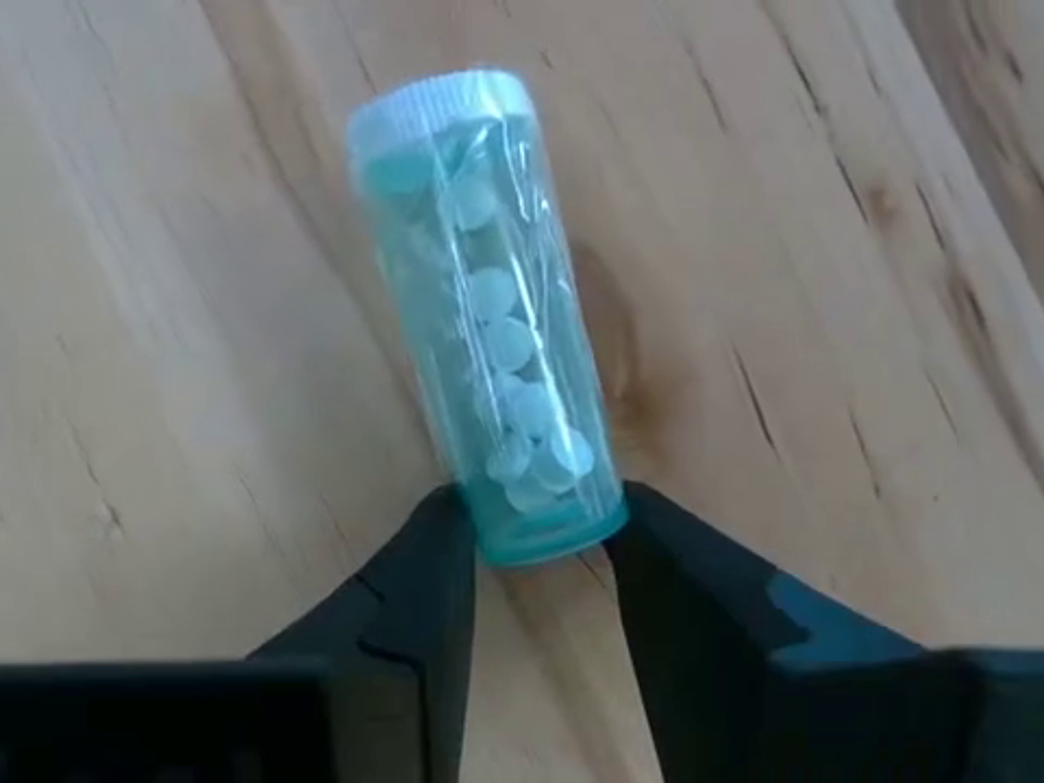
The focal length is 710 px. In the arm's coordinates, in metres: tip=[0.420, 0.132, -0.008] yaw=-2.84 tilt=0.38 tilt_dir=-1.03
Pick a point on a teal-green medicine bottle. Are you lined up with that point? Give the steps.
Teal-green medicine bottle: pixel (483, 329)
Spot straight below the gripper: (553, 512)
Error right in the image ≈ -0.008 m
Error up in the image ≈ 0.027 m
Image right, in the arm's axes = (cos(yaw), sin(yaw)) = (cos(-2.84), sin(-2.84)) = (-0.955, -0.297)
Image up, in the arm's axes = (-sin(yaw), cos(yaw)) = (0.297, -0.955)
Move = error right * image right + error up * image up = -0.008 * (-0.955, -0.297) + 0.027 * (0.297, -0.955) = (0.016, -0.023) m
Goal = tip + move = (0.420, 0.132) + (0.016, -0.023) = (0.436, 0.109) m
Length of the move = sqrt(0.016^2 + (-0.023)^2) = 0.028 m
Lined up (within 0.02 m)? 0.028 >= 0.02, so no
